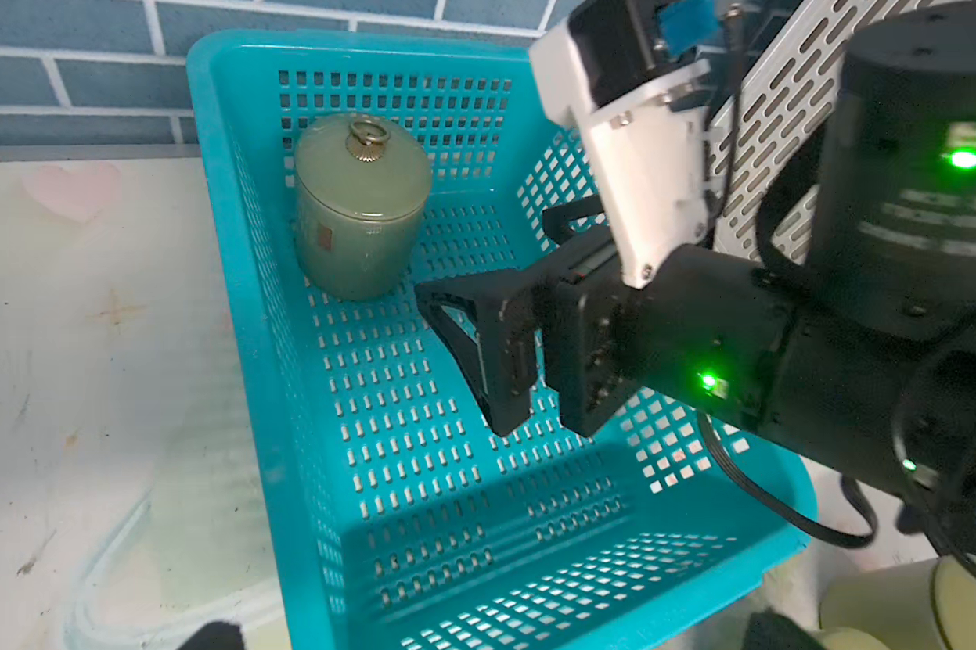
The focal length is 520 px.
- finger-to-teal basket at (x=487, y=565) gap: 9.3 inches
